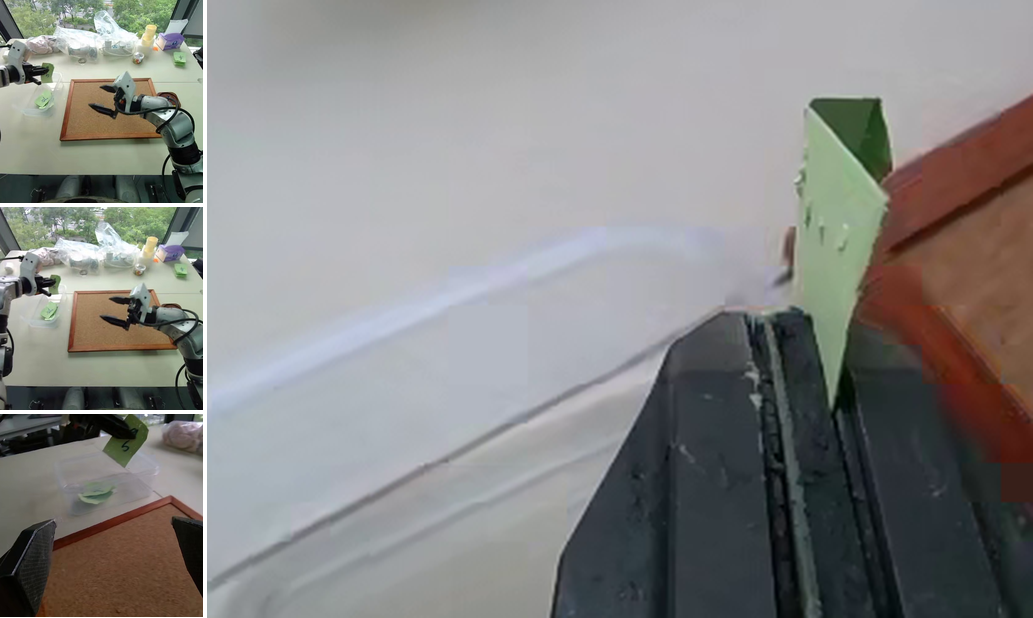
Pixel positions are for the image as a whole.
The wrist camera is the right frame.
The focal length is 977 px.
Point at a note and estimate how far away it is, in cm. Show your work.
Position in the image: (835, 230)
Edge pixels: (827, 397), (849, 100)
Apparent size = sqrt((849 - 827)**2 + (397 - 100)**2) = 298 px
Actual size ~ 2.5 cm
Depth = focal length * actual size / apparent size = 977 * 2.5 / 298 = 8.2 cm
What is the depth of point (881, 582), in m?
0.062
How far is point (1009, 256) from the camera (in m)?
0.241
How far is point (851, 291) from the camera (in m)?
0.074
